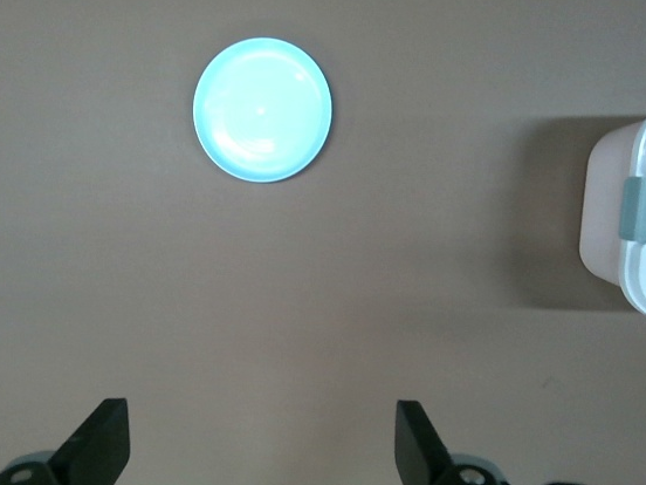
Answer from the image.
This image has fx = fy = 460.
> For my lab report, what is the width of the light blue plate (mm)? No need to be exact.
186 mm
> I want to know how far the lid @ <641, 199> is from the light blue plate @ <261, 100>. (Unit: mm) No need to be exact.
451 mm
